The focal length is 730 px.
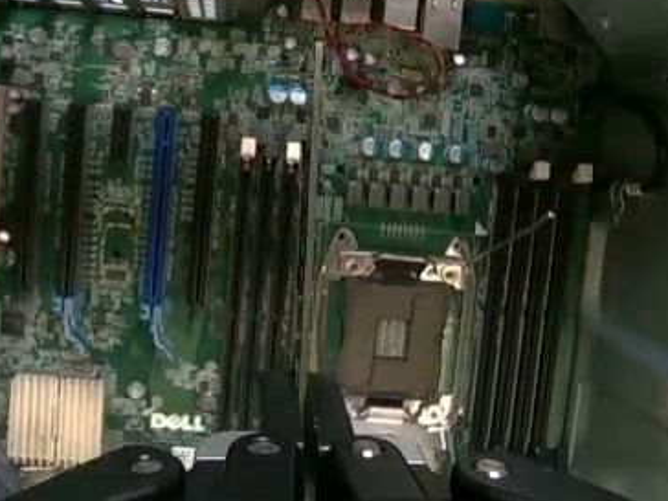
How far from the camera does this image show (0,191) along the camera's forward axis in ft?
1.053

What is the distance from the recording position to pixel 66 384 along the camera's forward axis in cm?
33.9

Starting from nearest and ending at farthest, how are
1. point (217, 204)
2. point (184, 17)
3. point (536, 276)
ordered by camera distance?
point (184, 17), point (217, 204), point (536, 276)

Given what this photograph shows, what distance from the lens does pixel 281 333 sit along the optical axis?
0.354 meters

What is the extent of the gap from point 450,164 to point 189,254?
132 mm

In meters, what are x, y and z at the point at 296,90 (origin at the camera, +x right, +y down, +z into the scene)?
(-0.017, -0.074, 0.329)

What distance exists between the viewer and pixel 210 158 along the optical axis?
13.06 inches

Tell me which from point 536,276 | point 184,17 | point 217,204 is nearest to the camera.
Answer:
point 184,17

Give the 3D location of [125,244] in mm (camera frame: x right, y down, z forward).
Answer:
(-99, -3, 337)

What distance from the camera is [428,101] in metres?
0.347

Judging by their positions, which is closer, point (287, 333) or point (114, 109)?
point (114, 109)

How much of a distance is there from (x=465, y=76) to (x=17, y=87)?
21.0 cm

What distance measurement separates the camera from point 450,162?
349 mm

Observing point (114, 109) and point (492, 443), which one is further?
point (492, 443)

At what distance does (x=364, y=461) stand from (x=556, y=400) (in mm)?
296

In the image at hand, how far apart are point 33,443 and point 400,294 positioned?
0.629 feet

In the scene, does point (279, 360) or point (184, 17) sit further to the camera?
point (279, 360)

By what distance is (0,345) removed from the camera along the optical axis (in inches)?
13.20

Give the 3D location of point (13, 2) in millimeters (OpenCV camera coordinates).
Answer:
(-147, -114, 309)

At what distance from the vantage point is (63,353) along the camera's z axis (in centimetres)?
34.0

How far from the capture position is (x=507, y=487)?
10.4cm

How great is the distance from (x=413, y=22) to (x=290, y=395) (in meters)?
0.222

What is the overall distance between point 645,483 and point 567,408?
6.3 cm
